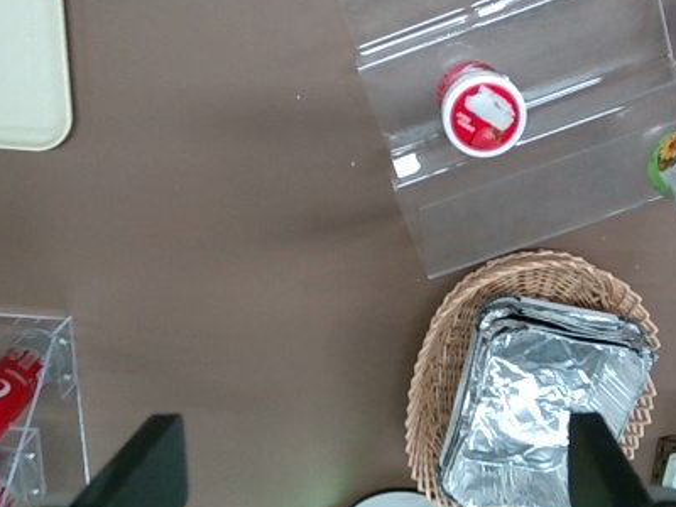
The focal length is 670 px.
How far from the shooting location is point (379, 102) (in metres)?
0.559

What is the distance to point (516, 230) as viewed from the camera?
0.503 meters

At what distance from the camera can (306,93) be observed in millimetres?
568

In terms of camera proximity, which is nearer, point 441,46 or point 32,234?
point 441,46

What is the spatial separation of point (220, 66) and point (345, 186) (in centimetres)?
14.7

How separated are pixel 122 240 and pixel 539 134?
0.384 meters

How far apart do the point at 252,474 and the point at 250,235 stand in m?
0.261

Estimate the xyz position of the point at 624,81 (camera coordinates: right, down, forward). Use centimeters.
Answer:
(24.4, -14.6, 53.9)

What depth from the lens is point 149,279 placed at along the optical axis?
25.62 inches

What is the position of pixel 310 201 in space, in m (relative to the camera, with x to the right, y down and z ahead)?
(-0.024, -0.047, 0.608)

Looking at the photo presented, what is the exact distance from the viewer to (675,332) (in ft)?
2.071

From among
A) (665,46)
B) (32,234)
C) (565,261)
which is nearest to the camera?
(665,46)

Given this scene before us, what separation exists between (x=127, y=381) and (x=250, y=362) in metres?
0.120

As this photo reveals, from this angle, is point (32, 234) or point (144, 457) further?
point (32, 234)

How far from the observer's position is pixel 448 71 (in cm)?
50.1

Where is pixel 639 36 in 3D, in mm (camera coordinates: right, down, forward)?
(253, -182, 526)

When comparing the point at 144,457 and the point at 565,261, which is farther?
the point at 565,261

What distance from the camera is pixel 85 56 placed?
1.869ft

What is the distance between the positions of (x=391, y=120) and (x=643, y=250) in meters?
0.267

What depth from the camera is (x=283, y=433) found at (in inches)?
27.81

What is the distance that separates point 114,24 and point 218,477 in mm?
452

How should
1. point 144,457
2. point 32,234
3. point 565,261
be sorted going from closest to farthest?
point 144,457, point 565,261, point 32,234

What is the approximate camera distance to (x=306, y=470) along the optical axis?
28.39 inches
